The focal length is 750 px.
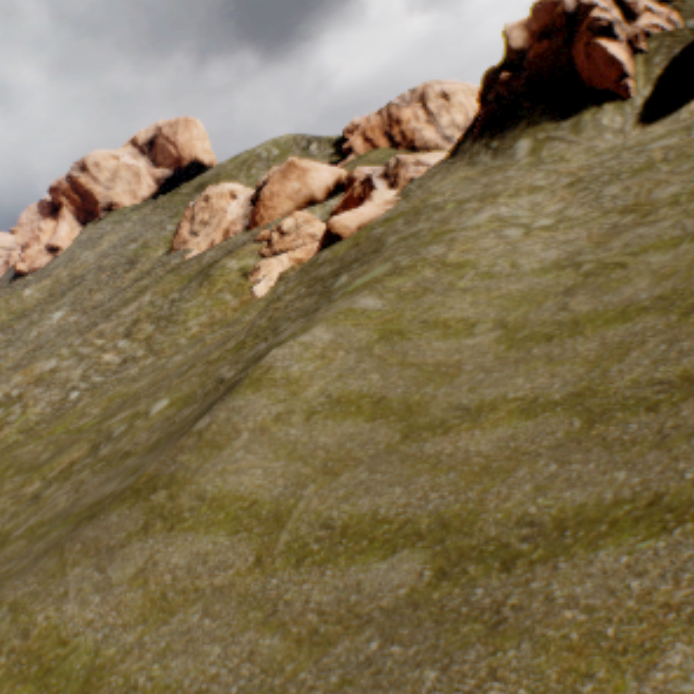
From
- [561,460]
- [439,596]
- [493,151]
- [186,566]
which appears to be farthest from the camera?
[493,151]

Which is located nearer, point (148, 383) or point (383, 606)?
point (383, 606)

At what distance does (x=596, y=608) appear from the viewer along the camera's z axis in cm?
568

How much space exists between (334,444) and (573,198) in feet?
41.7

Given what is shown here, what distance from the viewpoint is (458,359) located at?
46.1 feet

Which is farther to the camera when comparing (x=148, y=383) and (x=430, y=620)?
(x=148, y=383)

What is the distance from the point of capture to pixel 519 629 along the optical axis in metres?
5.92

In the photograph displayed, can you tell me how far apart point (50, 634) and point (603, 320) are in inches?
382

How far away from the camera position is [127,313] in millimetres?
56514

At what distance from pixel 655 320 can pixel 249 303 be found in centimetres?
3681

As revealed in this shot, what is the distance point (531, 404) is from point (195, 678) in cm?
580

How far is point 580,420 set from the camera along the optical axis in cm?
972

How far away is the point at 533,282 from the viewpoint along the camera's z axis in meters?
16.6

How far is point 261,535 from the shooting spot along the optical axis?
1041 cm

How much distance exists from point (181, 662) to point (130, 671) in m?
0.76

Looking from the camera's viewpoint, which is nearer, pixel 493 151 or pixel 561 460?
pixel 561 460

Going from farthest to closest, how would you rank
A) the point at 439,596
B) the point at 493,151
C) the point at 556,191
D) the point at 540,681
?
1. the point at 493,151
2. the point at 556,191
3. the point at 439,596
4. the point at 540,681

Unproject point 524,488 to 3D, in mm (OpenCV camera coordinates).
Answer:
(1783, 1436, 8552)

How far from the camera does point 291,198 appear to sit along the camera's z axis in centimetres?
6495

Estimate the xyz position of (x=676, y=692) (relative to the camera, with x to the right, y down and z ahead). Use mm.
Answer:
(1672, 1774, 4518)

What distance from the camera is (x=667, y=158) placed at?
2138 cm

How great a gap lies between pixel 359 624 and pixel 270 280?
43438 millimetres

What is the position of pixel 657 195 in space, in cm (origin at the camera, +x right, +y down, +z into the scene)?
(727, -374, 1896)
